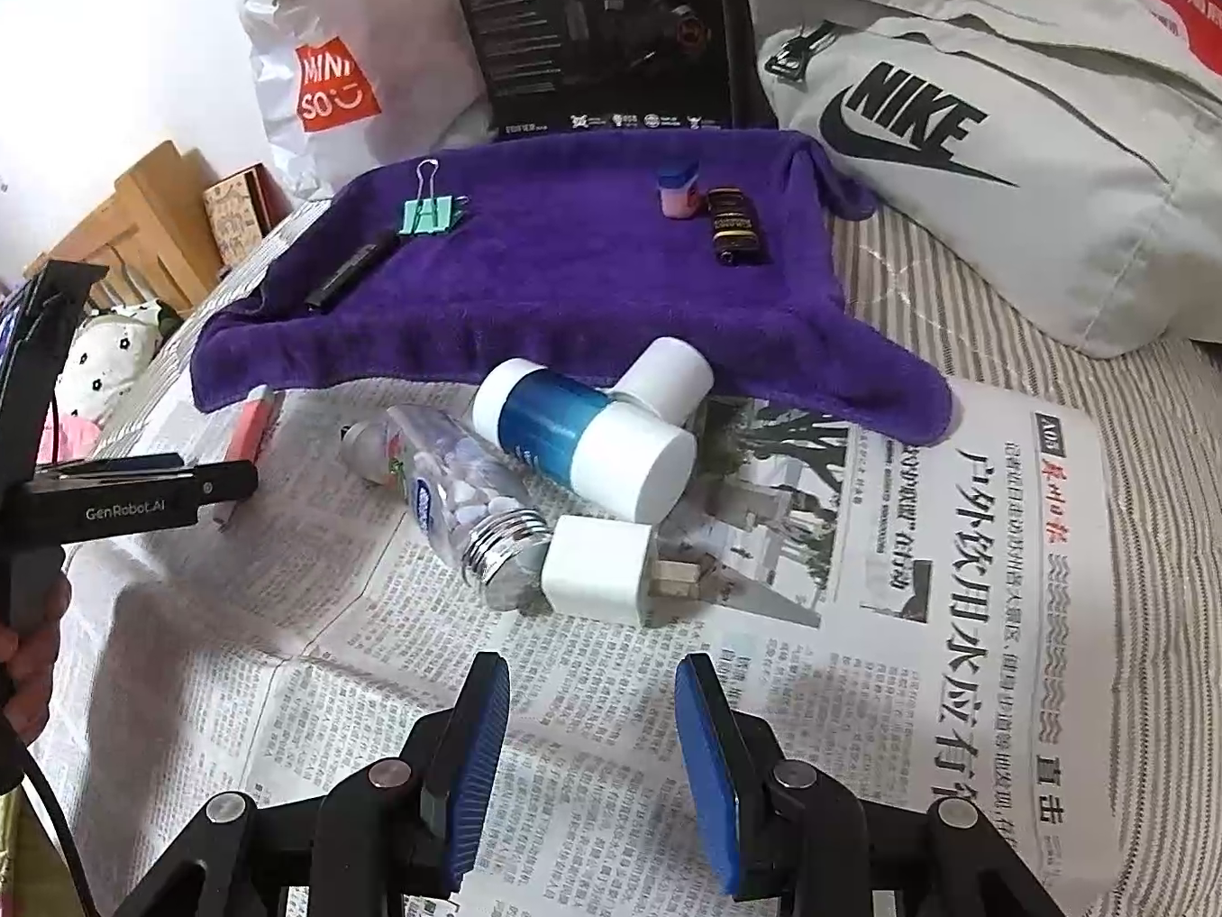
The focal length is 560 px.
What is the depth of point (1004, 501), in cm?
16.1
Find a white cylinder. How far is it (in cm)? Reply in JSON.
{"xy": [672, 376], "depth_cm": 18.9}
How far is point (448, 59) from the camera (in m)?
0.33
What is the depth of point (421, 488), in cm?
17.7
